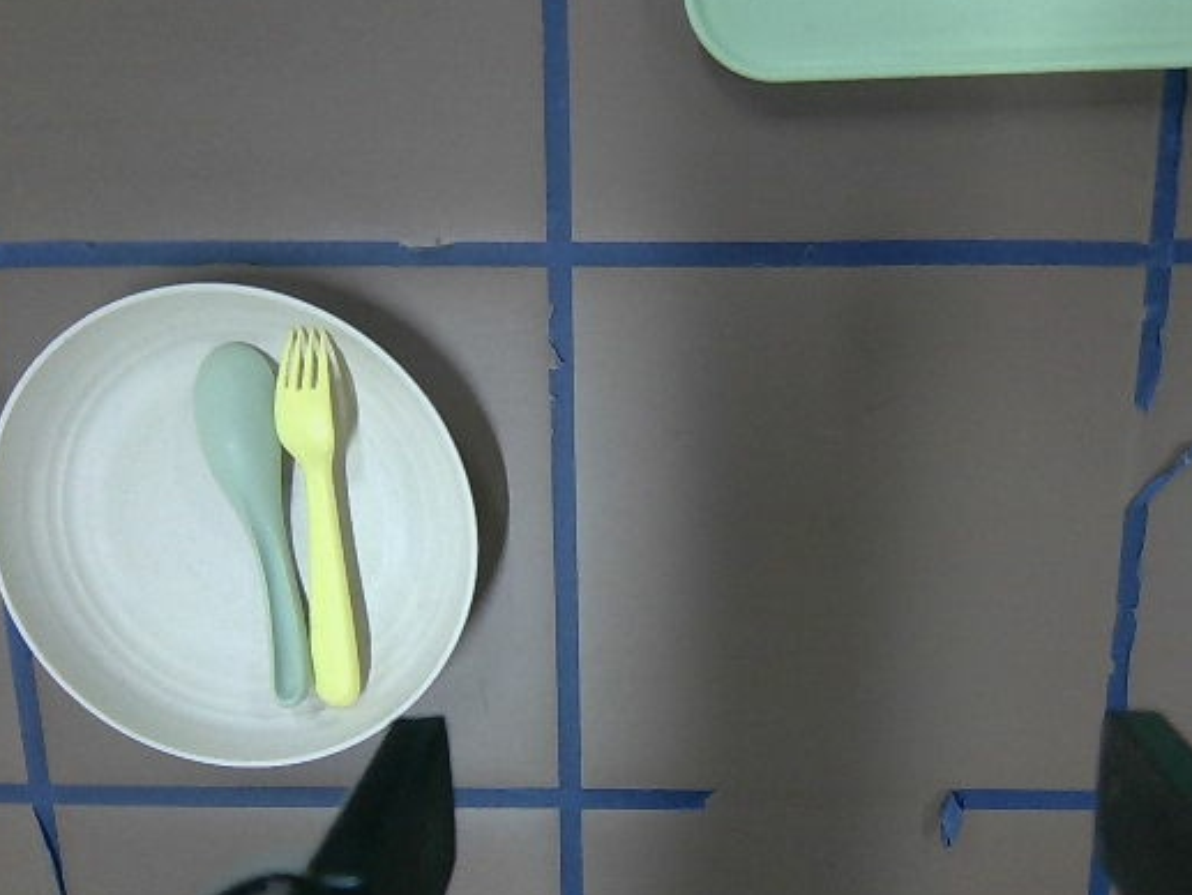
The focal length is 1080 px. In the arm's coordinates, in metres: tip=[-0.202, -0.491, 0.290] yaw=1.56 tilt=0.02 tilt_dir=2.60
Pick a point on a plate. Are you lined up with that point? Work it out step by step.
Plate: pixel (118, 547)
Going straight down, the gripper lands at: (731, 440)
Error right in the image ≈ -0.259 m
Error up in the image ≈ -0.041 m
Image right, in the arm's axes = (cos(yaw), sin(yaw)) = (cos(1.56), sin(1.56)) = (0.011, 1.000)
Image up, in the arm's axes = (-sin(yaw), cos(yaw)) = (-1.000, 0.011)
Move = error right × image right + error up × image up = -0.259 × (0.011, 1.000) + (-0.041) × (-1.000, 0.011) = (0.038, -0.259) m
New position = tip + move = (-0.202, -0.491) + (0.038, -0.259) = (-0.164, -0.750) m
Distance to move = √(0.038² + (-0.259)²) = 0.262 m
Lined up (within 0.02 m)? 0.262 ≥ 0.02, so no
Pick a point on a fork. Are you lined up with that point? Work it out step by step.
Fork: pixel (303, 381)
Going straight down, the gripper lands at: (731, 440)
Error right in the image ≈ -0.168 m
Error up in the image ≈ 0.029 m
Image right, in the arm's axes = (cos(yaw), sin(yaw)) = (cos(1.56), sin(1.56)) = (0.011, 1.000)
Image up, in the arm's axes = (-sin(yaw), cos(yaw)) = (-1.000, 0.011)
Move = error right × image right + error up × image up = -0.168 × (0.011, 1.000) + 0.029 × (-1.000, 0.011) = (-0.031, -0.168) m
New position = tip + move = (-0.202, -0.491) + (-0.031, -0.168) = (-0.233, -0.659) m
Distance to move = √((-0.031)² + (-0.168)²) = 0.171 m
Lined up (within 0.02 m)? 0.171 ≥ 0.02, so no
